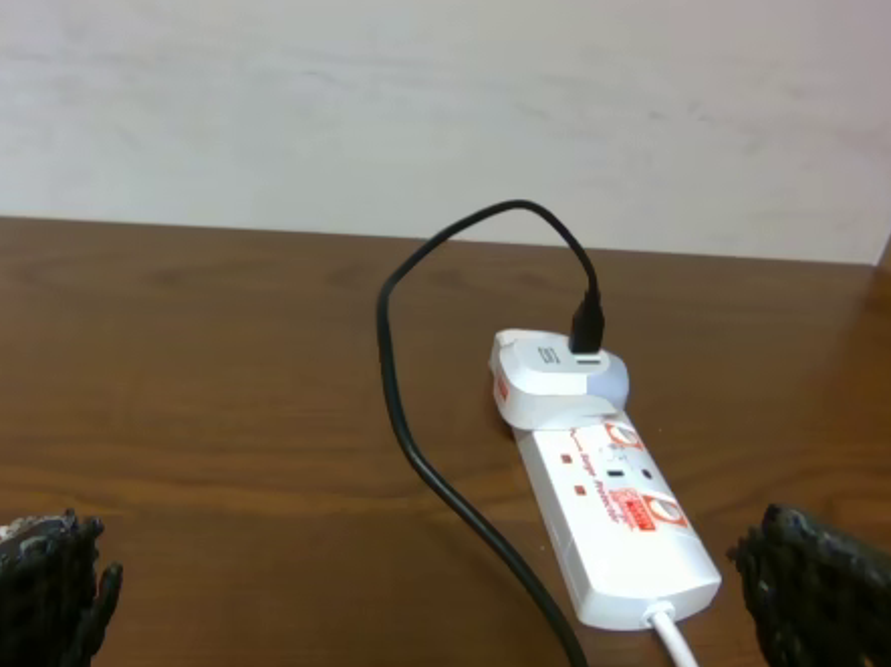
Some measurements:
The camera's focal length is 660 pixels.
With the gripper at the image centre, which of its sides is less likely to bump the socket at (615, 510), right or left? Answer: left
Does dragging the socket at (615, 510) leftward take it away from the middle of the image? Answer: no
